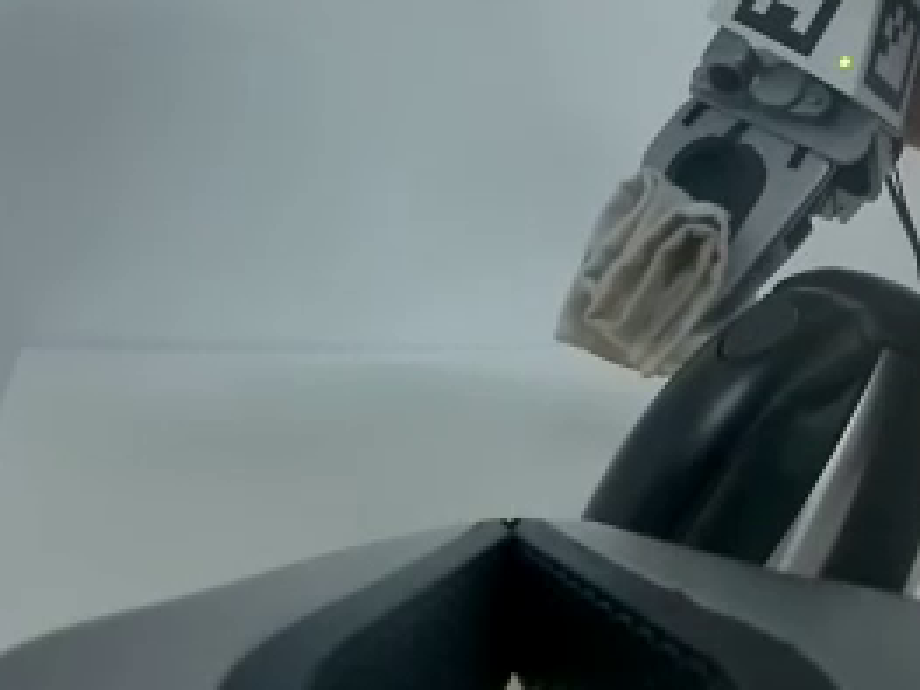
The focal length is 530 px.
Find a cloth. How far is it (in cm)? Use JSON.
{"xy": [662, 257], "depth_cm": 21.8}
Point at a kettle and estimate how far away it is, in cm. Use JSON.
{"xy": [806, 432], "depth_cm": 15.1}
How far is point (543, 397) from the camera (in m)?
0.539
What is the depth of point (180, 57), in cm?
33.4
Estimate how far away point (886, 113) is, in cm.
21.3
